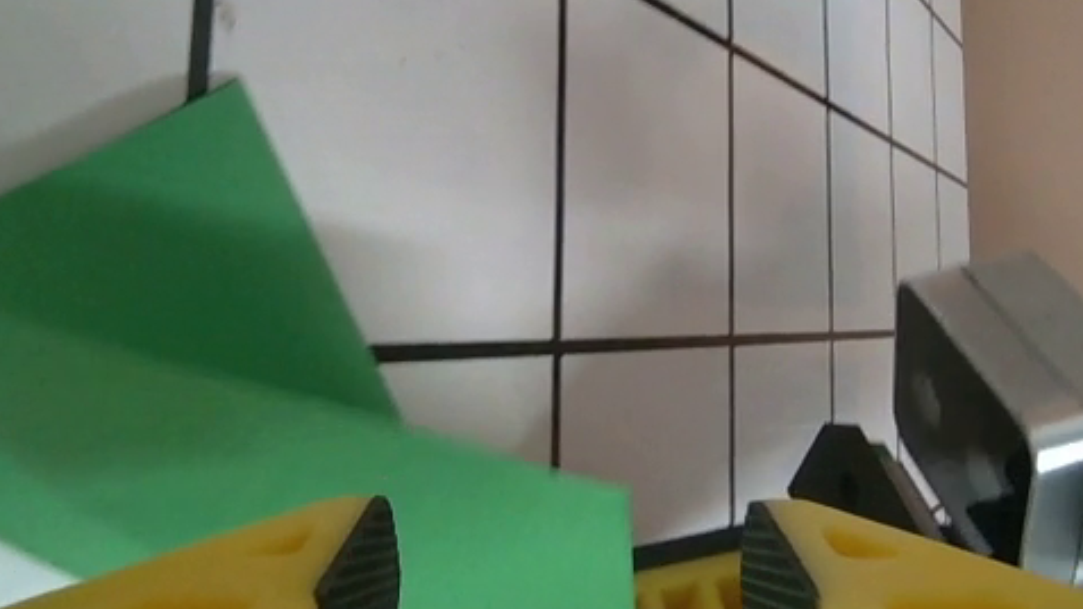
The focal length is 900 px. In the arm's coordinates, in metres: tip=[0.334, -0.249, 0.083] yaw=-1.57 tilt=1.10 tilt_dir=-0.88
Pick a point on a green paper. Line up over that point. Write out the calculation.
Green paper: pixel (169, 455)
Spot straight below the gripper: (201, 483)
Error right in the image ≈ -0.003 m
Error up in the image ≈ 0.004 m
Image right, in the arm's axes = (cos(yaw), sin(yaw)) = (cos(-1.57), sin(-1.57)) = (0.001, -1.000)
Image up, in the arm's axes = (-sin(yaw), cos(yaw)) = (1.000, 0.001)
Move = error right × image right + error up × image up = -0.003 × (0.001, -1.000) + 0.004 × (1.000, 0.001) = (0.004, 0.003) m
Target = tip + move = (0.334, -0.249) + (0.004, 0.003) = (0.338, -0.246) m
Length of the move = √(0.004² + 0.003²) = 0.005 m
Lined up already (within 0.02 m)? 0.005 < 0.02, so yes
